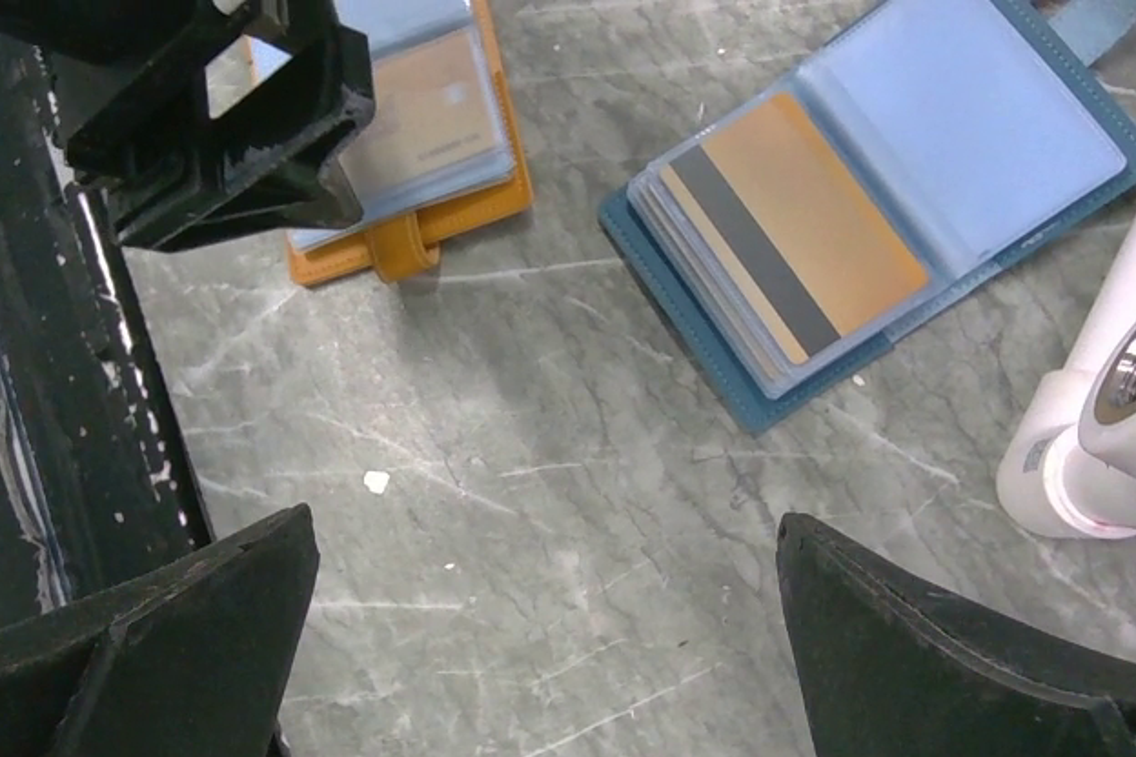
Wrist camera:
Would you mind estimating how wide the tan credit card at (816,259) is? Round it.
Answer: 5 centimeters
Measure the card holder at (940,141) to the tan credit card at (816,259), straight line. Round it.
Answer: 6 centimeters
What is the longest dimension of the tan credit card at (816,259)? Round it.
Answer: 9 centimeters
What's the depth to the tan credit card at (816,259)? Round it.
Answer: 27 centimeters
